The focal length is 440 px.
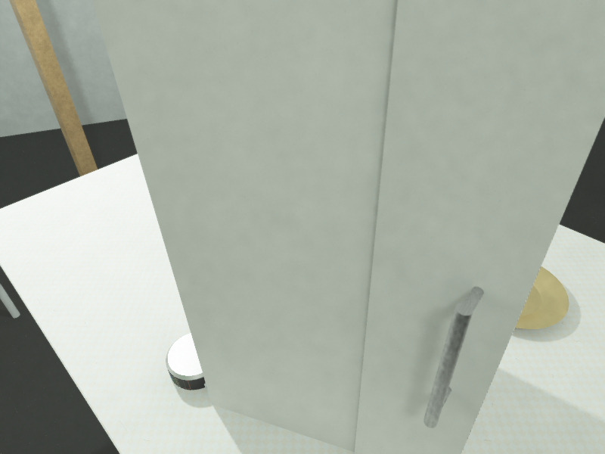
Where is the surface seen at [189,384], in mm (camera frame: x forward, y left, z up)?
(637, 162, -225)

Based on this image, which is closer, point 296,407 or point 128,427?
point 296,407

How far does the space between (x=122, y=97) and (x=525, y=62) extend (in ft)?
0.93

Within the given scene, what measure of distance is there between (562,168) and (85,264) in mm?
858

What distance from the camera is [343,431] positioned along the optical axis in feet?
1.81

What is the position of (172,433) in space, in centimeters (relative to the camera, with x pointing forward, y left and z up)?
(60.3, 17.7, -28.0)

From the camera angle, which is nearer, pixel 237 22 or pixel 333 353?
pixel 237 22

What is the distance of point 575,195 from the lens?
240.3 centimetres

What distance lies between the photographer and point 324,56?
0.27m

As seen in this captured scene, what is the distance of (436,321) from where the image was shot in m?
0.34

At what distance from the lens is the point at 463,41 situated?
226 millimetres

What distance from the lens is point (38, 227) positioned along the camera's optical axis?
968 mm

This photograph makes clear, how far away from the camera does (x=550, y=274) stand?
791 millimetres

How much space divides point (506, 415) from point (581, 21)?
0.56 meters

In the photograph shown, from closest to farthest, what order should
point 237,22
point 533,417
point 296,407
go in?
point 237,22, point 296,407, point 533,417

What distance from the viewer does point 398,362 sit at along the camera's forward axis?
40.3 centimetres

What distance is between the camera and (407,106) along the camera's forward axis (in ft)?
0.86

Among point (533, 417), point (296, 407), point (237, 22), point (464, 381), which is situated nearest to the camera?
point (237, 22)

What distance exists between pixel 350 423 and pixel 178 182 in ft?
1.16

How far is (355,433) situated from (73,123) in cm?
208.9

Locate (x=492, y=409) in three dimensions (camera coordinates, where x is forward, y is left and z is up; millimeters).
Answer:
(615, -264, -253)

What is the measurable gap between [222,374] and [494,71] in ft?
1.57

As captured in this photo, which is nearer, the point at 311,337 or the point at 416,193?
the point at 416,193
